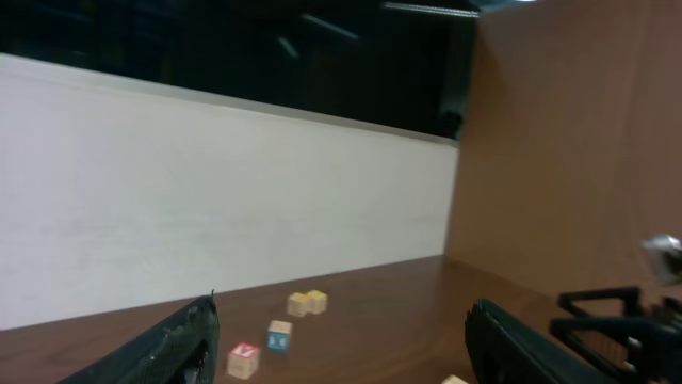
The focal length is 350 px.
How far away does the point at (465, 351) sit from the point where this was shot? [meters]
0.590
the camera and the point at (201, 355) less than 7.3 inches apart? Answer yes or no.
yes
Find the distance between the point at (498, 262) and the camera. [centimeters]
99.0
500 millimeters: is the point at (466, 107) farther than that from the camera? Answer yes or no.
yes
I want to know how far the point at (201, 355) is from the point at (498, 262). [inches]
40.7
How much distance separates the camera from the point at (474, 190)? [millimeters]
1049
